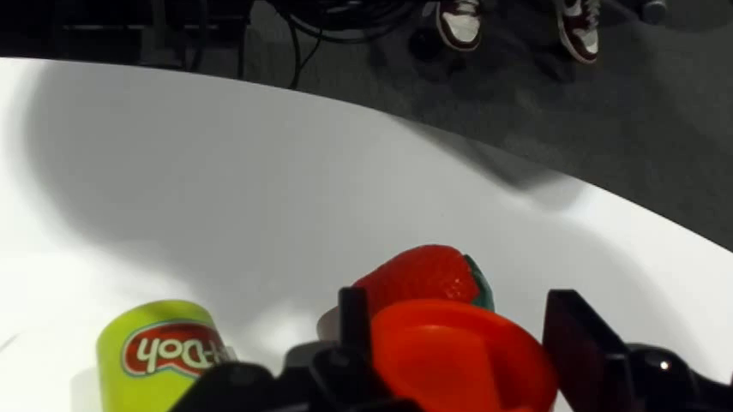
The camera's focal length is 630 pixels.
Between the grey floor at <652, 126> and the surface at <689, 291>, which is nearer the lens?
The surface at <689, 291>
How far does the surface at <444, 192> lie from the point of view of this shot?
28.5 cm
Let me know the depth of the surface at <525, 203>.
29.0 cm
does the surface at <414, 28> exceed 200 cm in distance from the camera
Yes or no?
No
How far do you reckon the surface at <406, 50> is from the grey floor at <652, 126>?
64.2 cm
